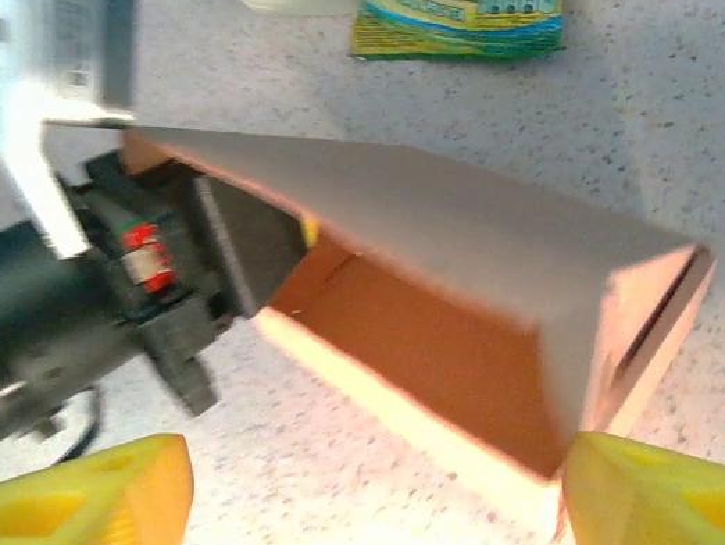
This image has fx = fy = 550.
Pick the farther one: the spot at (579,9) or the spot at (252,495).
The spot at (252,495).

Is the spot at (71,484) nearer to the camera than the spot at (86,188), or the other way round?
The spot at (71,484).

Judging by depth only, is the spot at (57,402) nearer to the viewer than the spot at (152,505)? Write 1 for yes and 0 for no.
0

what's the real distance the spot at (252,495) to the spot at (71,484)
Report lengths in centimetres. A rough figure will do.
26cm.

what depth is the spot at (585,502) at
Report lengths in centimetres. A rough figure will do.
9cm.

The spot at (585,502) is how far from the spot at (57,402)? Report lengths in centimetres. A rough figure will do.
15cm.

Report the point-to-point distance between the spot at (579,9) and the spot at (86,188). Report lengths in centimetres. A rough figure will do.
24cm.

